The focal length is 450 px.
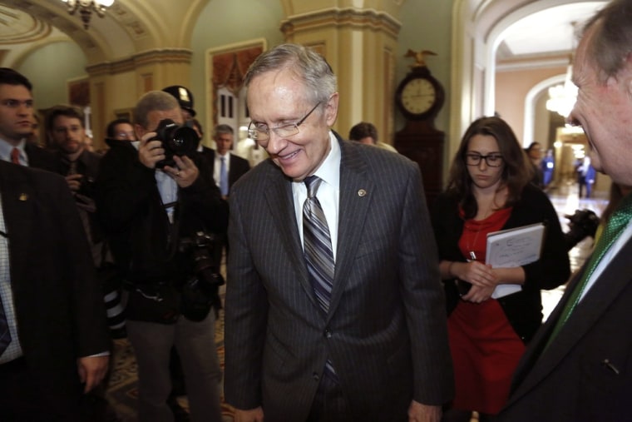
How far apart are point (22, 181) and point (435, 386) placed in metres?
1.52

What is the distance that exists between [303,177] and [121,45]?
32.8 ft

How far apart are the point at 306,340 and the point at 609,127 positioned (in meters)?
0.92

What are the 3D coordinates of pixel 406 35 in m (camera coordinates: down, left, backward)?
(-2.74, -1.41, -7.03)

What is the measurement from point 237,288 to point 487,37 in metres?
8.66

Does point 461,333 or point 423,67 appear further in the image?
point 423,67

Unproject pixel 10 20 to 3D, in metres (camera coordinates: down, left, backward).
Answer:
(-4.61, 7.40, -10.88)

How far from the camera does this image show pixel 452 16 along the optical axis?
6.58 m

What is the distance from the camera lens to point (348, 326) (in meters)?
1.30

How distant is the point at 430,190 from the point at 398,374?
18.2ft

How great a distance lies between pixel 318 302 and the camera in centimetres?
131

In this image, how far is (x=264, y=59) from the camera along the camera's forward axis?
120 cm

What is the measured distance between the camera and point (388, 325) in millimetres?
1379

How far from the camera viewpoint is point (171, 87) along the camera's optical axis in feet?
9.15

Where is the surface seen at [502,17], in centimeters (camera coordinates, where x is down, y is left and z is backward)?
(-363, -350, -841)

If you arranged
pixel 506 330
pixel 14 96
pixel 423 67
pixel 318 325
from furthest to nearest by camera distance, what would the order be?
pixel 423 67
pixel 14 96
pixel 506 330
pixel 318 325

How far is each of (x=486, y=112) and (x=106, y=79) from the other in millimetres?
8346

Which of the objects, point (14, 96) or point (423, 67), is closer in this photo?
point (14, 96)

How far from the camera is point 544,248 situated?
1.95m

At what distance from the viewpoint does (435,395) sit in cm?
136

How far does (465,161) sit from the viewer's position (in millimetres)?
2049

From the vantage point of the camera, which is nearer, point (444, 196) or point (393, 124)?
point (444, 196)

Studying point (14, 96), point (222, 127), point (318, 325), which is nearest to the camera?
point (318, 325)
